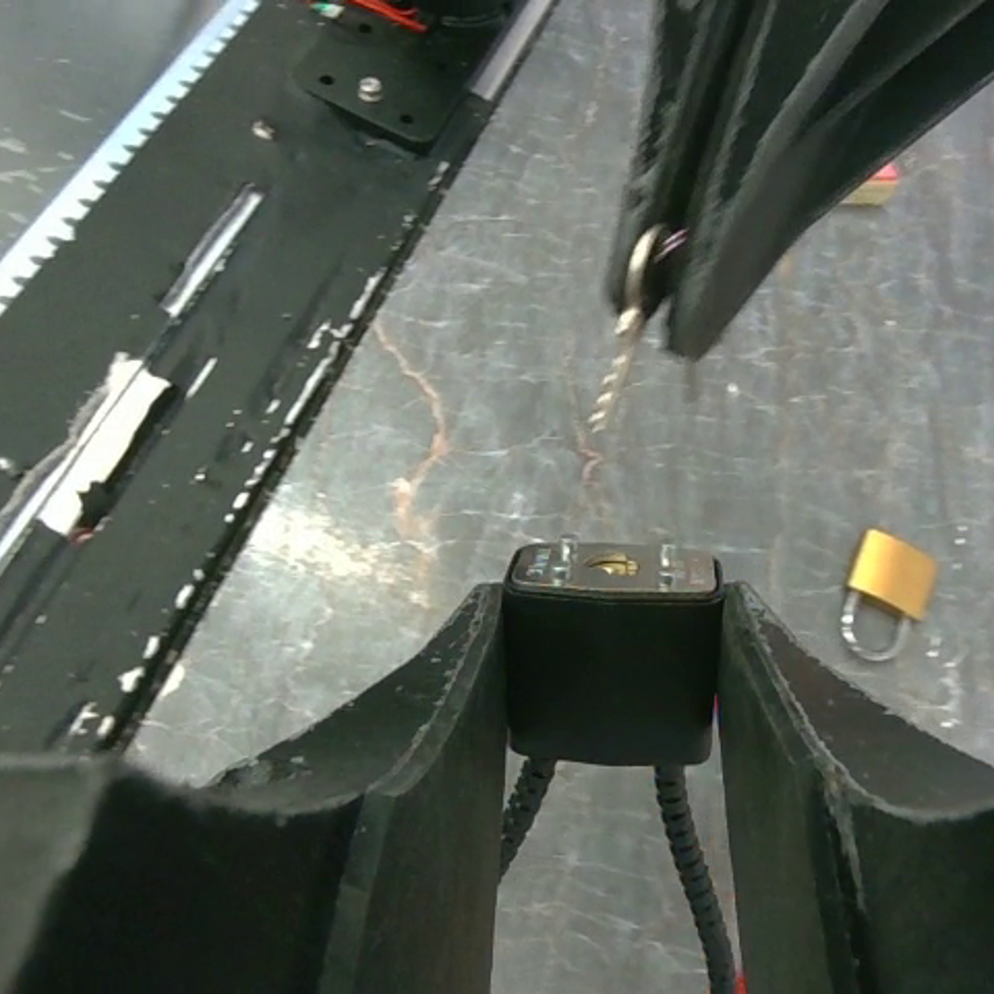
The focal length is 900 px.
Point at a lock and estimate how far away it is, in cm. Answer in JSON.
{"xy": [891, 578], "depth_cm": 39.8}
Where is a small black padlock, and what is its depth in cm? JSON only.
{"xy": [609, 605], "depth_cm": 13.1}
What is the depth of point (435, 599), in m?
0.35
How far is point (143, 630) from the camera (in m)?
0.32
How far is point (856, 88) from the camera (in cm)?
12.3
